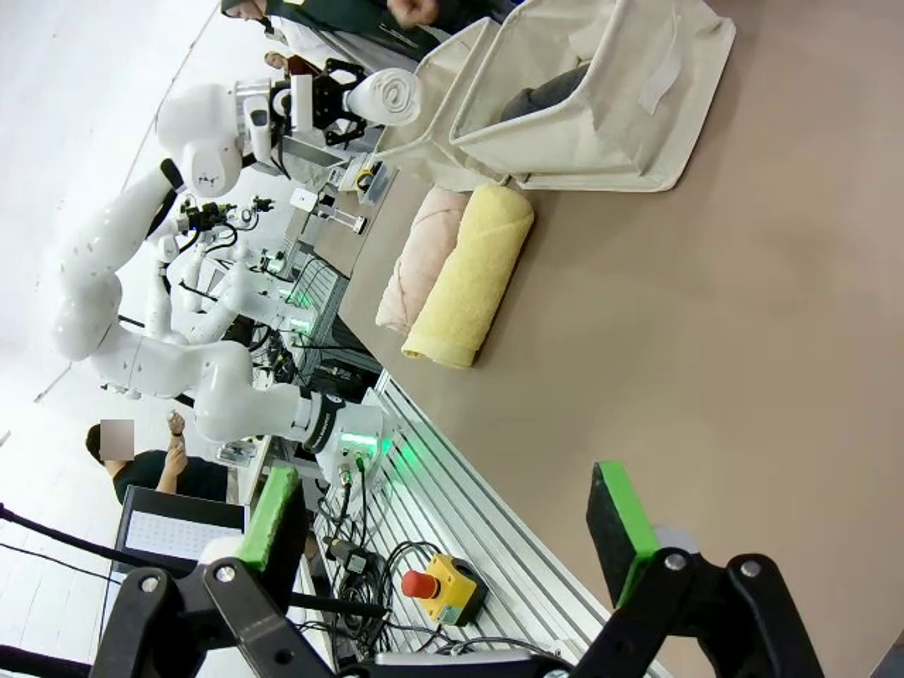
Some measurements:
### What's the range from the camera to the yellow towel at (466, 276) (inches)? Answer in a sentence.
The distance from the camera to the yellow towel at (466, 276) is 21.9 in.

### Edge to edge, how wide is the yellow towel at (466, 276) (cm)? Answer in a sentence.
A gripper closing on the yellow towel at (466, 276) needs an opening of about 7.7 cm.

